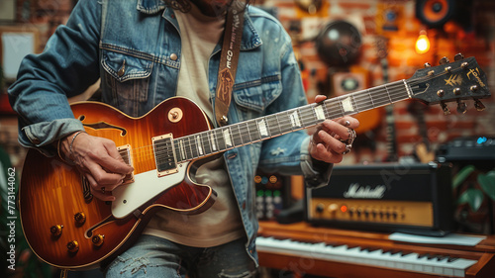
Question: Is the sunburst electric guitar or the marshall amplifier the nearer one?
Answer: sunburst electric guitar

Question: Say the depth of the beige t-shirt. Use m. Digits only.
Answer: 1.24

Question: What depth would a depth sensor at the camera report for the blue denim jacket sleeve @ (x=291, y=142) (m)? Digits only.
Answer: 1.31

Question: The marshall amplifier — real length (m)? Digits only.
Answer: 0.48

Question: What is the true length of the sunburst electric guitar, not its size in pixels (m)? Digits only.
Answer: 0.99

